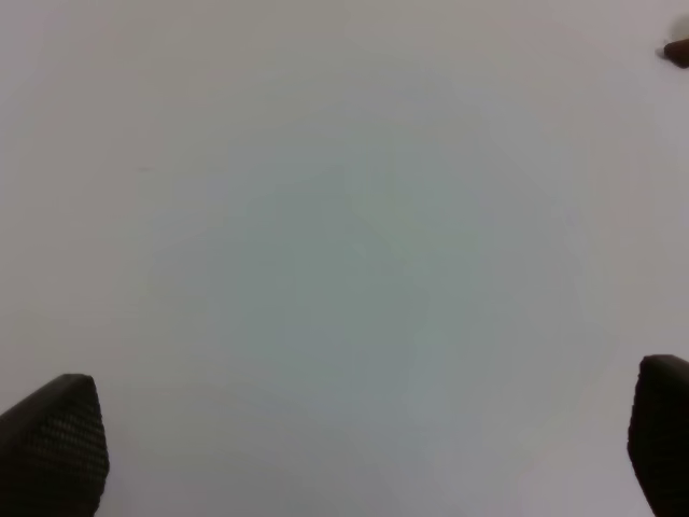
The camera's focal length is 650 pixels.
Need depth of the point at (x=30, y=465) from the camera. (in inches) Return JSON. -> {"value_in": 3.8}
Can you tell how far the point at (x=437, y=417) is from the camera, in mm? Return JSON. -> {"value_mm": 377}
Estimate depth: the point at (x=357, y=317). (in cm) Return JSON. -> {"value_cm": 40.5}
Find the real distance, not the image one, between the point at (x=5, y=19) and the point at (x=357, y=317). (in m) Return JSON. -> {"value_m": 0.368}
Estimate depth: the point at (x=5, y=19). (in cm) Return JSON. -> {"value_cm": 51.4}
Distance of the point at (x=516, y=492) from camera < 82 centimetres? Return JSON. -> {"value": true}
